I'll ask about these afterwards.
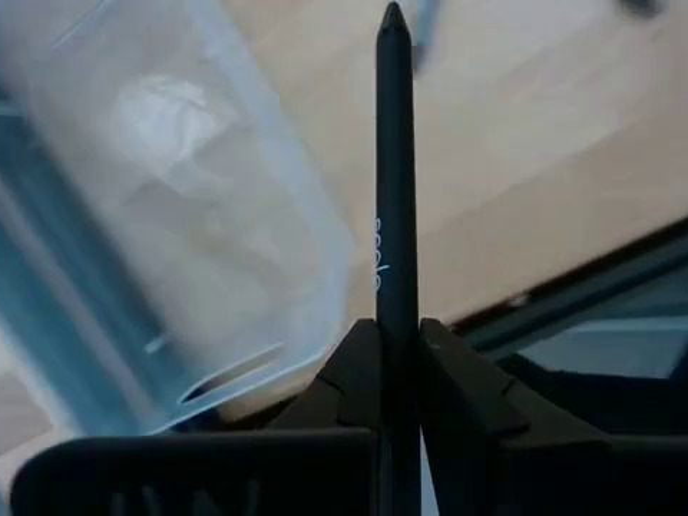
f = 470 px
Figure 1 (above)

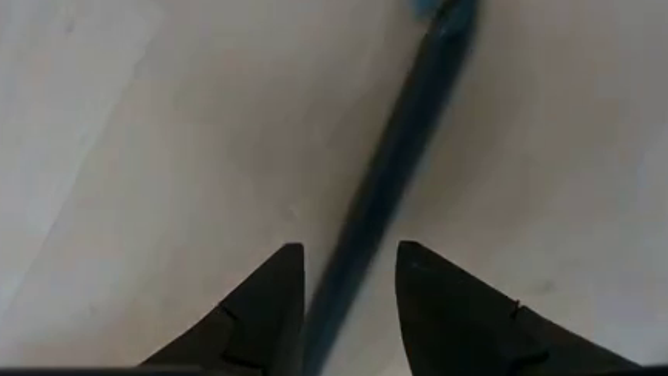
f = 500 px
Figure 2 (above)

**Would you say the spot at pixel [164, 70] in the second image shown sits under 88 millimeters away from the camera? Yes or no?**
no

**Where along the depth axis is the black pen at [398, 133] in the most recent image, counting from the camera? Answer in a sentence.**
That's 123 millimeters.

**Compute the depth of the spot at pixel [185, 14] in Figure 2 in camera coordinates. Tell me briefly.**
About 117 millimeters from the camera.

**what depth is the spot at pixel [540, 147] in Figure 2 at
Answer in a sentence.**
Its depth is about 122 millimeters.

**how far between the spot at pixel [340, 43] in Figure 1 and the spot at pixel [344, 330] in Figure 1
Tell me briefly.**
Somewhere around 151 millimeters.

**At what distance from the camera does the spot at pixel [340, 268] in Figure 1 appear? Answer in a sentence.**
I'd say 256 millimeters.

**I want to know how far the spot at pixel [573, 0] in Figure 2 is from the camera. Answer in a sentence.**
The depth is 110 millimeters.

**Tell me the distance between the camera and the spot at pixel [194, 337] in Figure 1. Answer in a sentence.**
It's 286 millimeters away.

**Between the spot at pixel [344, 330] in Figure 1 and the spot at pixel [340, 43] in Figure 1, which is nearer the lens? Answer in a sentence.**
The spot at pixel [340, 43] in Figure 1 is nearer.

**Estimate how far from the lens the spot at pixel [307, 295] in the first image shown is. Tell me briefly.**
Roughly 265 millimeters.

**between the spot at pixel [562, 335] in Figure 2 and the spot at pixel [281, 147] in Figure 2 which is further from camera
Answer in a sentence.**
The spot at pixel [281, 147] in Figure 2 lies farther out.

